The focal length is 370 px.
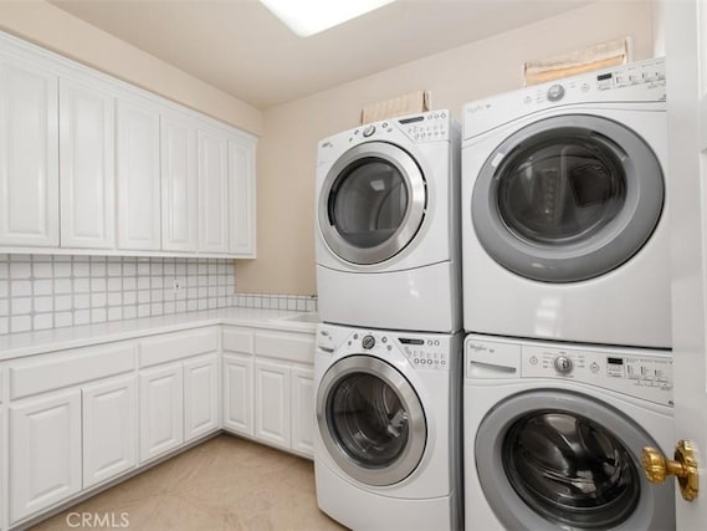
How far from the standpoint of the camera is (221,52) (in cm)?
229

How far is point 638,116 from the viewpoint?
112cm

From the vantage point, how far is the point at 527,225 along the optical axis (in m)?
1.33

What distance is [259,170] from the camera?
10.3 feet

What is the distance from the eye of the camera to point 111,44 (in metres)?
2.10

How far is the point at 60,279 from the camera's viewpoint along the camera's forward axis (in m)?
2.16

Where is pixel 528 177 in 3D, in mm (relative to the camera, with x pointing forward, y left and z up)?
(1328, -632, 318)

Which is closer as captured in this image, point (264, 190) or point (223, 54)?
point (223, 54)

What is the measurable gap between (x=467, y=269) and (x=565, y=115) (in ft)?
1.98

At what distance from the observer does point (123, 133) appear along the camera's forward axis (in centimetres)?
220

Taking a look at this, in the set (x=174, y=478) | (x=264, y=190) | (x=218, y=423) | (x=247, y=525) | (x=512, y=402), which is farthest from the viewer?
(x=264, y=190)

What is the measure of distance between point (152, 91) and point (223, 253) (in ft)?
3.87

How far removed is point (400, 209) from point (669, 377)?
1.04 metres

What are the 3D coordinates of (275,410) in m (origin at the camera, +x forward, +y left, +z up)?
(2.26, 0.49, -0.90)

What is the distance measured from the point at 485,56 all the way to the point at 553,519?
230 cm

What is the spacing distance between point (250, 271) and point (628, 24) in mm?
2946

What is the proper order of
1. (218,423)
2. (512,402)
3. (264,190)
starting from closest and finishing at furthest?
(512,402) < (218,423) < (264,190)

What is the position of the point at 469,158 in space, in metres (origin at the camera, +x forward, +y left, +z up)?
(1.41, -0.44, 0.41)

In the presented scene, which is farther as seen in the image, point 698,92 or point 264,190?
point 264,190

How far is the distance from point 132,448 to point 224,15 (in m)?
2.40

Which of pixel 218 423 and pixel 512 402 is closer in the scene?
pixel 512 402

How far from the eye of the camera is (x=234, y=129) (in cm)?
294

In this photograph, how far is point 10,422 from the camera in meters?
1.54
